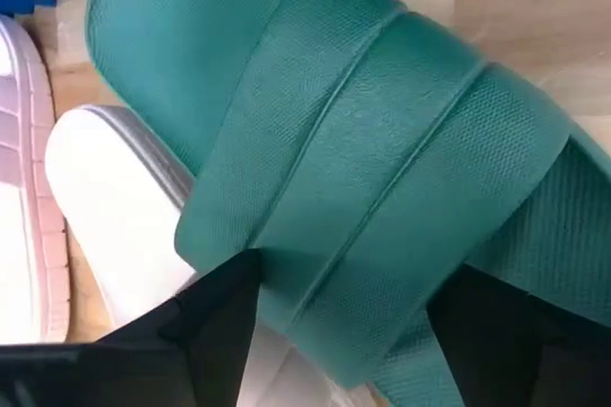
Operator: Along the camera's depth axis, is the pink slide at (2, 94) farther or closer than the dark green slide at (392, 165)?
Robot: Farther
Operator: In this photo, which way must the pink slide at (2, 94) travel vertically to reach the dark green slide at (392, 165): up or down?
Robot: Down
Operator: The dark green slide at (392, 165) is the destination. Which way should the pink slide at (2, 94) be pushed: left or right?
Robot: Right
